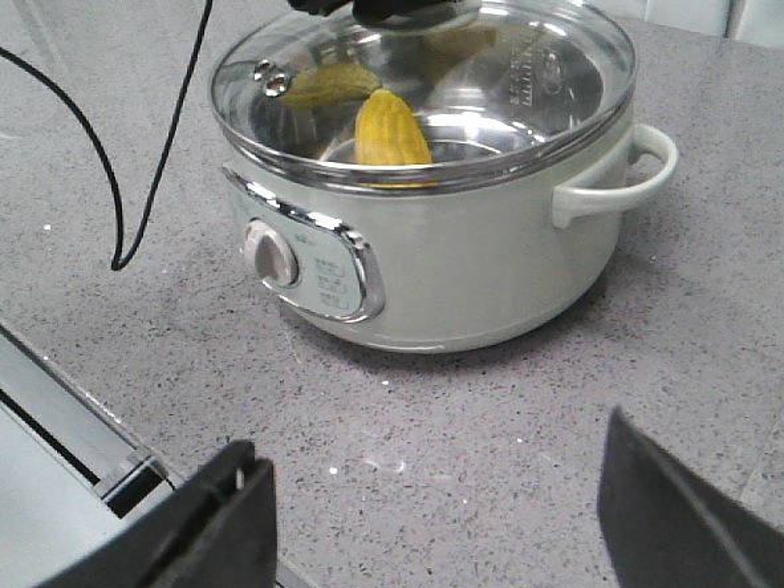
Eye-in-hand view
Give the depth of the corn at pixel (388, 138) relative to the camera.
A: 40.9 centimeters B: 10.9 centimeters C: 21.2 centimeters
A: 40.9 centimeters

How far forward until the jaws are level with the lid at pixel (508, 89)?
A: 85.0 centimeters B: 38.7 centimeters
B: 38.7 centimeters

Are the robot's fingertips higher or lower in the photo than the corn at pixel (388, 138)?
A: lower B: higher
A: lower

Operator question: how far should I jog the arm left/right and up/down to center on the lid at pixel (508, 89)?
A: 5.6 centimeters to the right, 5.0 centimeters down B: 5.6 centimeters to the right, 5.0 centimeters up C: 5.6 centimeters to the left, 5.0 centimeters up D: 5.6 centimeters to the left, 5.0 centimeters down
B: 5.6 centimeters to the right, 5.0 centimeters up

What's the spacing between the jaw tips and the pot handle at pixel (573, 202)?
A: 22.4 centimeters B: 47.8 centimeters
A: 22.4 centimeters

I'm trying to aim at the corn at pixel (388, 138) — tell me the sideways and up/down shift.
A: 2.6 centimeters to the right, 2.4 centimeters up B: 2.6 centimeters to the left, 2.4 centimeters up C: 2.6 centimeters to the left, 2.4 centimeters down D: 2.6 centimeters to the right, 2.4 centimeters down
B: 2.6 centimeters to the left, 2.4 centimeters up

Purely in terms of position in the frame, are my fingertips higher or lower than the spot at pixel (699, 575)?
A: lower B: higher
B: higher

